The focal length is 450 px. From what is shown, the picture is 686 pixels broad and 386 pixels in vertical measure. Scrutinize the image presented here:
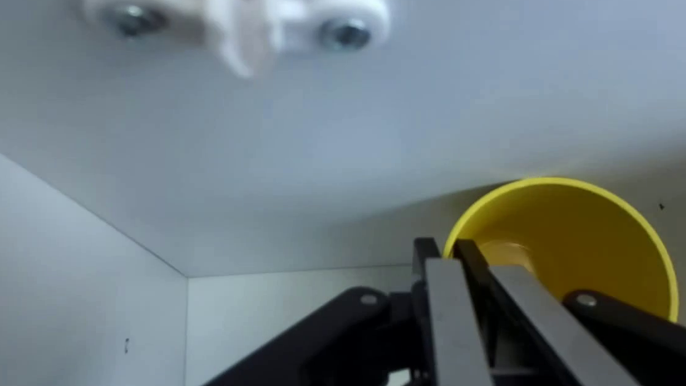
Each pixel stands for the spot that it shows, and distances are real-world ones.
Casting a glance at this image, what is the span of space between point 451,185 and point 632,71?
0.070 m

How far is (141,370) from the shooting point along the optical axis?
21.9 cm

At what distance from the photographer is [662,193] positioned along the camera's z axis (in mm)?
175

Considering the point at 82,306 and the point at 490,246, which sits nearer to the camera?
the point at 82,306

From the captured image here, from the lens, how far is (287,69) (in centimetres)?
8.2

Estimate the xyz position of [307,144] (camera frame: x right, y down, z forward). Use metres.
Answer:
(-0.009, -0.012, 0.115)

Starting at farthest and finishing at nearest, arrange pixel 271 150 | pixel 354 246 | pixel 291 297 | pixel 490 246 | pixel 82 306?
pixel 291 297 > pixel 354 246 > pixel 490 246 > pixel 82 306 > pixel 271 150

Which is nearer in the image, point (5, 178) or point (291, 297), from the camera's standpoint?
point (5, 178)

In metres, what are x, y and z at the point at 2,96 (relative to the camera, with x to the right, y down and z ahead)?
(-0.062, -0.018, 0.086)

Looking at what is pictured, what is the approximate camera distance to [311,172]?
0.134m

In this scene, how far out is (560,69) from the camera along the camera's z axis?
88 mm

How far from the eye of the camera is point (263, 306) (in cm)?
30.8

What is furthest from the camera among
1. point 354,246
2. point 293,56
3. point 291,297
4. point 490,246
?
point 291,297

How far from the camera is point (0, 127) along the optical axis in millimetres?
98

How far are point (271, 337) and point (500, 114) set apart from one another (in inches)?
9.69

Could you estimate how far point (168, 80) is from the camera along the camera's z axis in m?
0.084

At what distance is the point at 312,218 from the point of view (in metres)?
0.183

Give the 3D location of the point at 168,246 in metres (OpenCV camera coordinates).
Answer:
(-0.083, 0.026, 0.219)

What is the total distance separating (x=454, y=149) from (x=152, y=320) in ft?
0.613

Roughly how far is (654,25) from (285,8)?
6.4 centimetres

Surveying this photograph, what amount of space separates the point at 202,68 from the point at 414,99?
43mm

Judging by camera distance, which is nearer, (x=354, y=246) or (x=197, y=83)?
(x=197, y=83)

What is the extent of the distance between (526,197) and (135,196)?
0.133m
